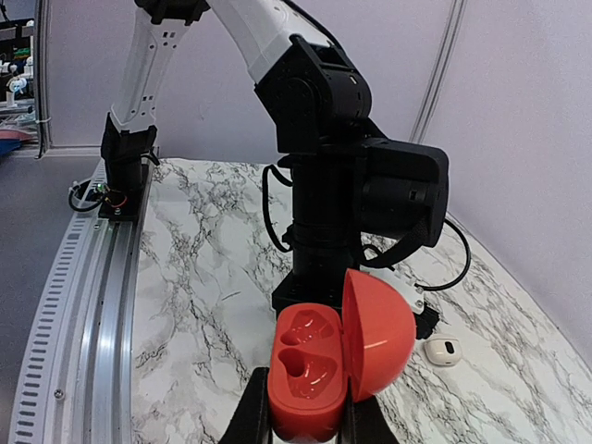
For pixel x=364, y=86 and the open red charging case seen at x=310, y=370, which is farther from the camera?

Pixel x=364, y=86, I'd say.

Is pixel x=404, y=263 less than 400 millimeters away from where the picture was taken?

no

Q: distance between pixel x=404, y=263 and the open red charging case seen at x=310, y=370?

~494 millimeters

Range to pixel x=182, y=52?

612 millimeters or so.

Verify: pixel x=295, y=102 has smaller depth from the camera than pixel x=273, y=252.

yes

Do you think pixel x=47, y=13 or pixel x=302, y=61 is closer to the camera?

Looks like pixel x=302, y=61.

